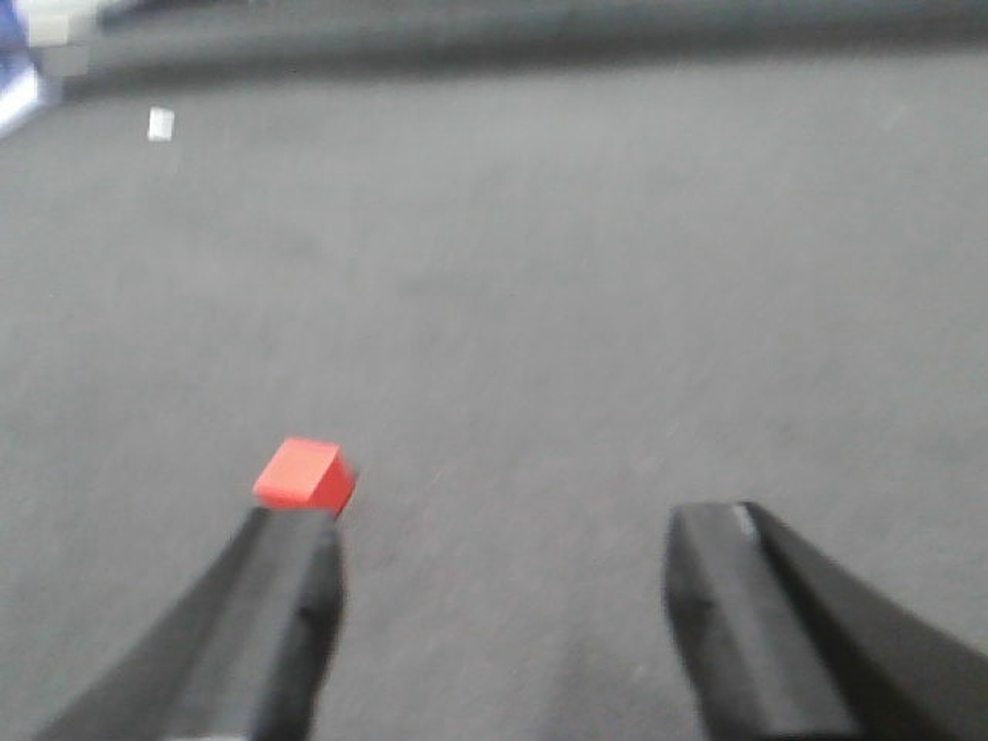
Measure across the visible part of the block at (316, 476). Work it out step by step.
Actual size ~ 5.3 cm
Edge pixels: (262, 470), (354, 481)
Apparent size = sqrt((354 - 262)**2 + (481 - 470)**2) = 93 px
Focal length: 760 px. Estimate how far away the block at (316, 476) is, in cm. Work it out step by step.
Depth = focal length * actual size / apparent size = 760 * 5.3 / 93 = 43.3 cm
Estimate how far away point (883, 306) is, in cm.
51.0
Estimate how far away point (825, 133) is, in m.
0.695
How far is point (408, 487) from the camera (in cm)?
44.7
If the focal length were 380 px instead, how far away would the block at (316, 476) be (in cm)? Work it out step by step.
Depth = focal length * actual size / apparent size = 380 * 5.3 / 93 = 21.7 cm
